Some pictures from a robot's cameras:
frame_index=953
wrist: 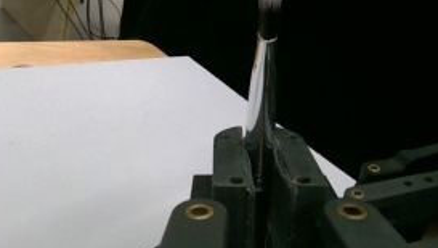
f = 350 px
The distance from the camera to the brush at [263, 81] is 90 mm.
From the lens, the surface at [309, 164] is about 87 mm away.
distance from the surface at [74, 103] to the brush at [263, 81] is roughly 328 mm
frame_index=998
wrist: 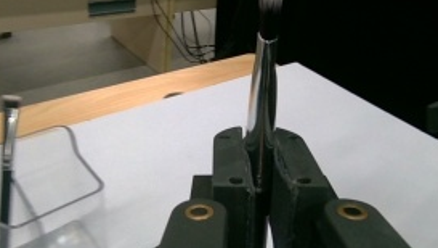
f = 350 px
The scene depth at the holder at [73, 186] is 257 mm.
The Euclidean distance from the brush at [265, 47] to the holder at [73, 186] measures 219 mm.
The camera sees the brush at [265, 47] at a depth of 87 mm.
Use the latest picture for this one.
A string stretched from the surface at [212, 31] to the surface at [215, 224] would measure 2098 mm.
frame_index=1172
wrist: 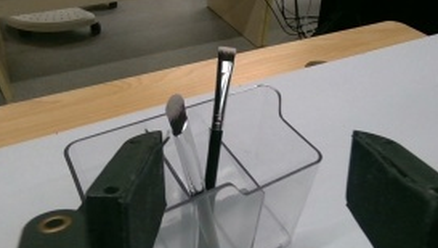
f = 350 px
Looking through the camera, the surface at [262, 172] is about 244 mm away.
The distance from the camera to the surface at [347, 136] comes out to 348 mm.
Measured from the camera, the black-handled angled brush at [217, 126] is 203 mm away.
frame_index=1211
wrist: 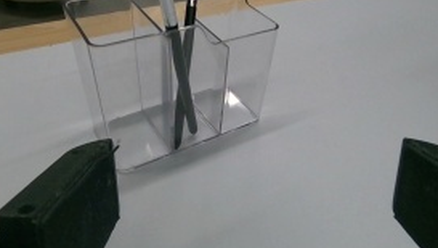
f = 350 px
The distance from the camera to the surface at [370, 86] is 352 mm.
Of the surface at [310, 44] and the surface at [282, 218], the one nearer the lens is the surface at [282, 218].
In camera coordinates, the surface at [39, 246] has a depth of 62 mm.
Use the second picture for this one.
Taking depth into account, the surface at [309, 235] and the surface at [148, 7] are 1649 mm apart.
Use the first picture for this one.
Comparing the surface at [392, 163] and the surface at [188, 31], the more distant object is the surface at [188, 31].
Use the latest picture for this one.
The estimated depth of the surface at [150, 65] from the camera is 204 mm.
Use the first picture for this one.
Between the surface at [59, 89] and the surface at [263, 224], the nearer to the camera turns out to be the surface at [263, 224].
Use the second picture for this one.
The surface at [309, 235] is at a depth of 80 mm.
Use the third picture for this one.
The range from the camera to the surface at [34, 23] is 1615 mm.
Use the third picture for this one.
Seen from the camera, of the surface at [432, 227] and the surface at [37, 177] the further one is the surface at [37, 177].
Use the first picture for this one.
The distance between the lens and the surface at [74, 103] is 373 mm.
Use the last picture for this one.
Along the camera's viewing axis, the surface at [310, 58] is 384 mm out.
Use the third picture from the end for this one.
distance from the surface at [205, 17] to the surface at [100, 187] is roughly 1897 mm
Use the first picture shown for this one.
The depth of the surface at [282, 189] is 83 mm.
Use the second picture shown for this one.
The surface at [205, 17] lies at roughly 2009 mm from the camera.
